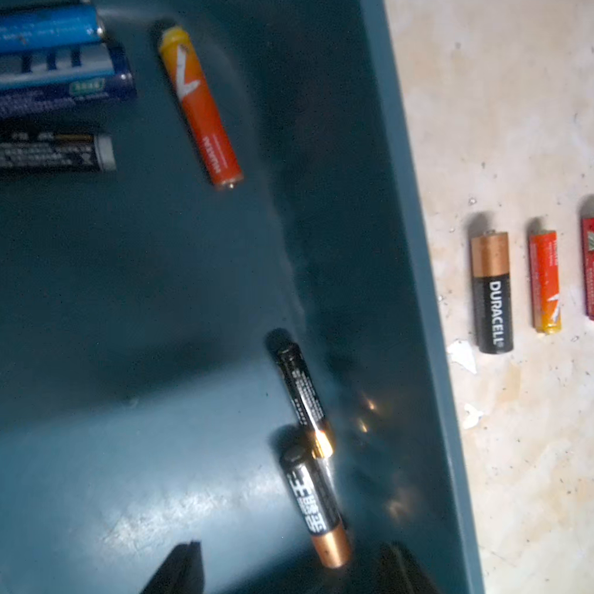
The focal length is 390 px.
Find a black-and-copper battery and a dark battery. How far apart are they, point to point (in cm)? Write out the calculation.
Black-and-copper battery: at (308, 482), depth ≈ 15.2 cm
Dark battery: at (288, 355), depth ≈ 14.6 cm
Difference across the image ≈ 4.6 cm
Depth difference = 15.2 - 14.6 = 0.6 cm
Distance = √(difference across the image² + depth difference²) = √(4.6² + 0.6²) = 4.6 cm
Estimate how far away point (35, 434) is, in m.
0.128
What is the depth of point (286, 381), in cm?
14.9
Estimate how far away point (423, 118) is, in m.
0.156
